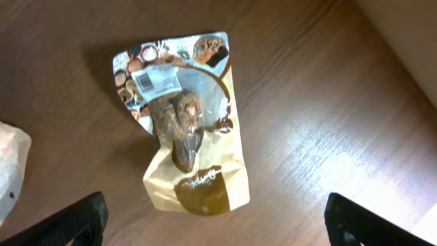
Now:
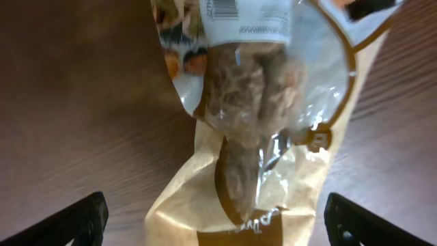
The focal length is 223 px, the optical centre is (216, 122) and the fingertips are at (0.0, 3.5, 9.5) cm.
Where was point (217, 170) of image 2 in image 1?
[172, 155]
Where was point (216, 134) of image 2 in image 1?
[167, 139]
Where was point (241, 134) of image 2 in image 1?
[174, 134]
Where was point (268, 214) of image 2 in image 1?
[213, 173]
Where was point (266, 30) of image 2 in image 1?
[167, 88]
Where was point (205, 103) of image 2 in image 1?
[155, 126]
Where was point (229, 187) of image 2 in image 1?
[180, 160]
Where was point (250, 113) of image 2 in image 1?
[172, 123]
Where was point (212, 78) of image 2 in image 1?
[153, 114]
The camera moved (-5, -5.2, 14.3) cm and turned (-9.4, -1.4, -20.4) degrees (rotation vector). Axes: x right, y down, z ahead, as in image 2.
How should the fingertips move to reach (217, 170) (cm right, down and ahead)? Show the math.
In image 1: (172, 155)
Lens distortion: small
With the camera's turn undone = (172, 155) rotated by (9.4, 1.4, 20.4) degrees = (176, 103)
Shift in y = 103 - 170 = -67 px
Pixels from centre = 103 - 122 = -19 px
Depth = (focal length * move down - pixels from centre * move ahead) / shift = (223 * (-5.2) - (-19) * 14.3) / (-67) = (-1159.6 - (-271.7)) / (-67) = -887.9 / (-67) = 13.3 cm
Right of the camera = (x - centre x) * depth / focal length = (217 - 216) * 13.3 / 223 = 0.1 cm
Down from the camera = (y - centre y) * depth / focal length = (170 - 122) * 13.3 / 223 = 2.9 cm
Offset = (right, down, depth) - fingertips = (0.1, 2.9, 13.3) - (0.0, 3.5, 9.5) = (0.1, -0.6, 3.8) cm
Between the fingers? no
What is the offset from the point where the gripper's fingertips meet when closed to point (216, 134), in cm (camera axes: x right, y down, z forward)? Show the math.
In image 1: (167, 139)
Lens distortion: small
With the camera's turn undone = (167, 139) rotated by (9.4, 1.4, 20.4) degrees = (176, 86)
Shift in y = 86 - 134 = -48 px
Pixels from centre = 86 - 122 = -36 px
Depth = (focal length * move down - pixels from centre * move ahead) / shift = (223 * (-5.2) - (-36) * 14.3) / (-48) = (-1159.6 - (-514.8)) / (-48) = -644.8 / (-48) = 13.4 cm
Right of the camera = (x - centre x) * depth / focal length = (216 - 216) * 13.4 / 223 = 0.0 cm
Down from the camera = (y - centre y) * depth / focal length = (134 - 122) * 13.4 / 223 = 0.7 cm
Offset = (right, down, depth) - fingertips = (0.0, 0.7, 13.4) - (0.0, 3.5, 9.5) = (0.0, -2.8, 3.9) cm
Between the fingers? no
